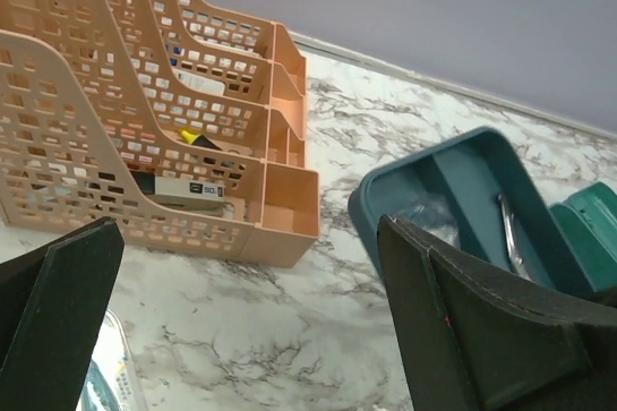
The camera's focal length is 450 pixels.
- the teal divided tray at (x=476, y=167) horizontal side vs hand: right
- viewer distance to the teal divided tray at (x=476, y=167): 0.355 m
